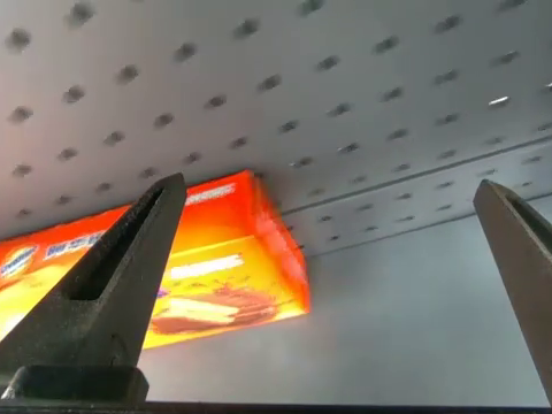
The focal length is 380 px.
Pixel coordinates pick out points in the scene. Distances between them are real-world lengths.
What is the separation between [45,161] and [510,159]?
241 mm

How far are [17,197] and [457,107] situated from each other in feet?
0.727

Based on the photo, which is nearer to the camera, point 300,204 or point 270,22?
point 270,22

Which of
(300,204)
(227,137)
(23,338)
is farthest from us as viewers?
(300,204)

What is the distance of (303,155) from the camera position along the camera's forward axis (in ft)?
0.630

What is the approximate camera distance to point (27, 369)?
0.218 ft

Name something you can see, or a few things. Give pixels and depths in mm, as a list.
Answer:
- orange box (197, 265): 183 mm

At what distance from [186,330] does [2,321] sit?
0.320 ft

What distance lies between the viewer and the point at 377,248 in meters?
0.253

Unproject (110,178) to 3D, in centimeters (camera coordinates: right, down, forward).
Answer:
(-8.2, -1.4, 19.4)

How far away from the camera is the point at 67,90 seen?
15.4 centimetres

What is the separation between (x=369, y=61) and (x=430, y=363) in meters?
0.163

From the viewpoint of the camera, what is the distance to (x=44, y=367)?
2.66 inches

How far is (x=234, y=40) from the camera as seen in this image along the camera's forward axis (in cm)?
14.4

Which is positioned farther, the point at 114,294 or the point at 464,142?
the point at 464,142

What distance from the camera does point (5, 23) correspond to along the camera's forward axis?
0.436 feet

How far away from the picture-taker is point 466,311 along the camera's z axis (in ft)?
0.702

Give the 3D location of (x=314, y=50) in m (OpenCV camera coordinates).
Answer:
(0.016, -0.062, 0.149)
